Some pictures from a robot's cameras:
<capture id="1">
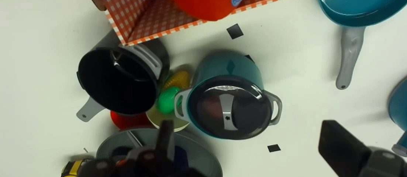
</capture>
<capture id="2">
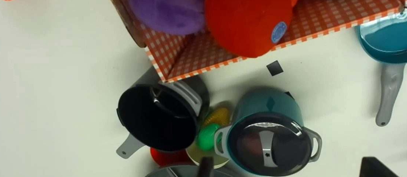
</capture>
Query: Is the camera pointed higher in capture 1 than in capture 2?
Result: No
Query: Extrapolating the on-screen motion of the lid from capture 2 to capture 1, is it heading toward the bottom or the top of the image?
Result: The top
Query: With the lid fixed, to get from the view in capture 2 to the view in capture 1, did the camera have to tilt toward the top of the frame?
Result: No
